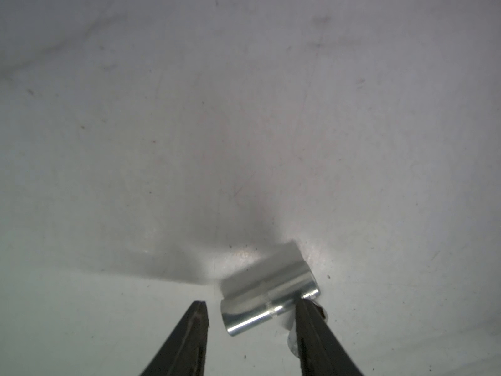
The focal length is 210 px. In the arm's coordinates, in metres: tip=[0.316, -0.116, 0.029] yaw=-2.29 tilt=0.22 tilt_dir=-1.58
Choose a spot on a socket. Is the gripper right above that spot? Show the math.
Socket: at (270, 299)
Where the gripper would land: (238, 280)
Offset right in the image ≈ 0.015 m
Offset up in the image ≈ -0.005 m
Image right, in the arm's axes = (cos(yaw), sin(yaw)) = (cos(-2.29), sin(-2.29)) = (-0.659, -0.752)
Image up, in the arm's axes = (-sin(yaw), cos(yaw)) = (0.752, -0.659)
Move = offset right × image right + offset up × image up = 0.015 × (-0.659, -0.752) + (-0.005) × (0.752, -0.659) = (-0.014, -0.008) m
Target = tip + move = (0.316, -0.116) + (-0.014, -0.008) = (0.302, -0.124) m
Length of the move = √((-0.014)² + (-0.008)²) = 0.016 m
Lined up (within 0.02 m)? 0.016 < 0.02, so yes
